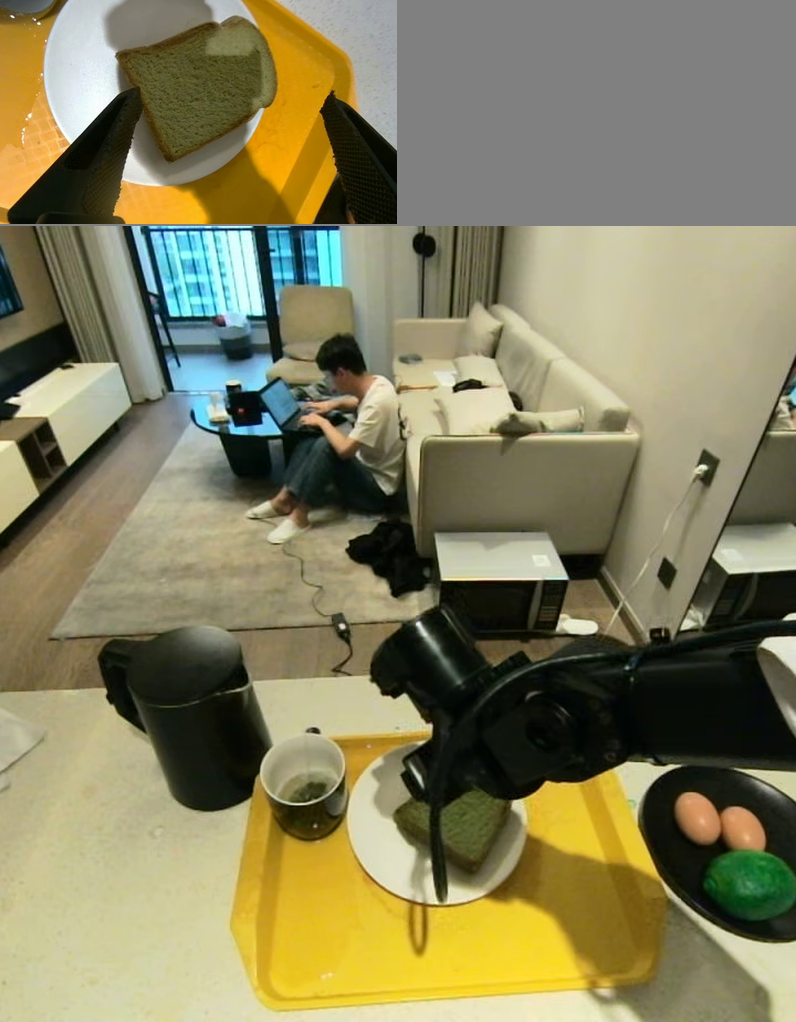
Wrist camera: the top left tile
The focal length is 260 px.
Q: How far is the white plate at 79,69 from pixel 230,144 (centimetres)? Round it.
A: ~15cm.
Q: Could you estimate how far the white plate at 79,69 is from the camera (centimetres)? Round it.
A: ~21cm.
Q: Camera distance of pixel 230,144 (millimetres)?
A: ~246mm.
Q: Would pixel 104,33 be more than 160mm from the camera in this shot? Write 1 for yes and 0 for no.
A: 1
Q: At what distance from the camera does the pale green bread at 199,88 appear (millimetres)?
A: ~210mm.
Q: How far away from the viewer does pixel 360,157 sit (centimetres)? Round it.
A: ~9cm.
